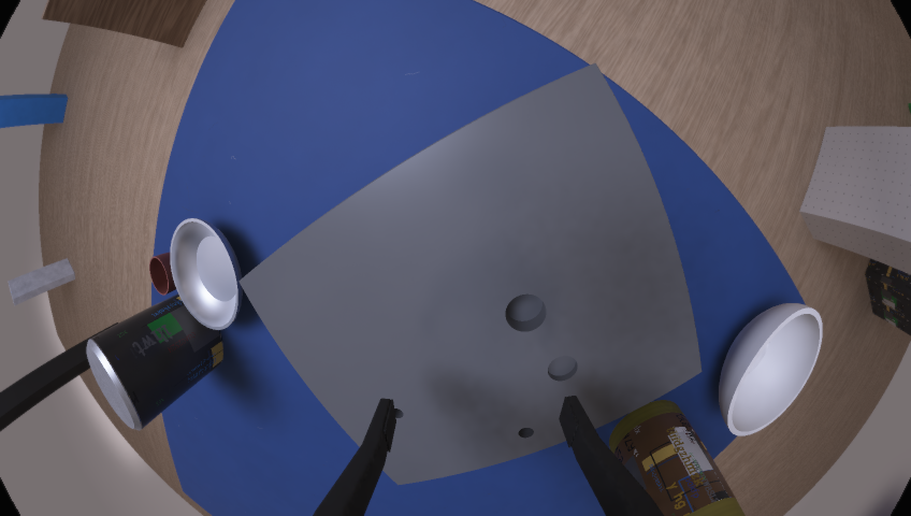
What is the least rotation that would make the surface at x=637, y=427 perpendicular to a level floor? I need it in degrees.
1 degree
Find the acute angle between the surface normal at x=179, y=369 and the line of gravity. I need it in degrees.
90 degrees
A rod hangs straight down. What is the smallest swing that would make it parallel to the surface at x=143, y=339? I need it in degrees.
0 degrees
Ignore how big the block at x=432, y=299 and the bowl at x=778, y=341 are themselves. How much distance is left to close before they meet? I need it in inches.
1 inch
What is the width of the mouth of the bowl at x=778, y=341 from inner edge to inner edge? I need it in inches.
4 inches
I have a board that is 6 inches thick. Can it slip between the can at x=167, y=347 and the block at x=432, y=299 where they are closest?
no
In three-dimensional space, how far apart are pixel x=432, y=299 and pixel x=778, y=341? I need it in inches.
11 inches
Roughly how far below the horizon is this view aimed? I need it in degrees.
74 degrees
